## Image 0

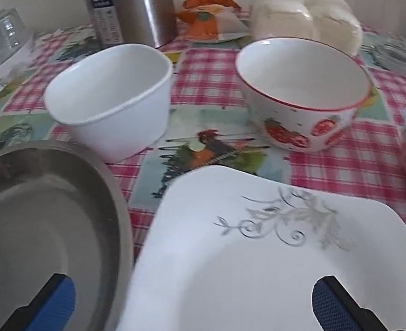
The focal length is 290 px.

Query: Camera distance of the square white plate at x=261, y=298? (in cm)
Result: 15.5 centimeters
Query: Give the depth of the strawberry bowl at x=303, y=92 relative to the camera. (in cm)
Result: 26.3 centimeters
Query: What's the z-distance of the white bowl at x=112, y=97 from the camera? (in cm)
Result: 28.6 centimeters
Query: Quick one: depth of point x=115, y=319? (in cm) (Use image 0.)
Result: 12.6 centimeters
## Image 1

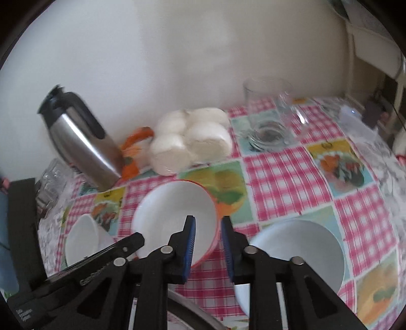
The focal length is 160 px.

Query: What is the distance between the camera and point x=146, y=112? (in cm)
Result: 39.9 centimeters
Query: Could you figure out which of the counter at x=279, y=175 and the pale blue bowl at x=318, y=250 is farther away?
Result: the counter
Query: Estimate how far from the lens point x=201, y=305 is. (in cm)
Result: 15.0 centimeters
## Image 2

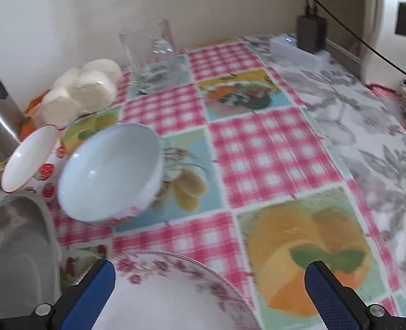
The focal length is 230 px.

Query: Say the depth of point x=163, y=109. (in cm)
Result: 32.5 centimeters
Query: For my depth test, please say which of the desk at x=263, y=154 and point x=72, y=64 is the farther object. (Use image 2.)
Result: point x=72, y=64
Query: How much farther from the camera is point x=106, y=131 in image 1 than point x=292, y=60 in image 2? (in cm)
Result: 5.8 centimeters
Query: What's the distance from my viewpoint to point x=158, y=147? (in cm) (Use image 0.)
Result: 25.1 centimeters
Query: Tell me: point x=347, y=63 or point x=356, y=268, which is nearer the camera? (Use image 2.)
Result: point x=356, y=268
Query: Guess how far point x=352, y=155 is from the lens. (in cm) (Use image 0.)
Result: 23.0 centimeters
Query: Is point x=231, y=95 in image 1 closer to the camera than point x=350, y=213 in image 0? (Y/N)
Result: N
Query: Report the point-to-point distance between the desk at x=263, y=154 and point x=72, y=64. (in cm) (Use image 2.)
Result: 52.6 centimeters
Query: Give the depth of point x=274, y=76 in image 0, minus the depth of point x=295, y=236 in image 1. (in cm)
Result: 12.7 centimeters
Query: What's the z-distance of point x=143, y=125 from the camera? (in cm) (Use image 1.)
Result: 43.1 centimeters
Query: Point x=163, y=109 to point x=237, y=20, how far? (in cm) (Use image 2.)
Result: 34.7 centimeters
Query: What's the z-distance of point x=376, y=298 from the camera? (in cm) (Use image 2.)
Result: 12.6 centimeters
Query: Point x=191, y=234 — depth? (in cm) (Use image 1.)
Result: 9.4 centimeters
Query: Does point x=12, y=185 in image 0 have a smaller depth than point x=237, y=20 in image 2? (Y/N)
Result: Y
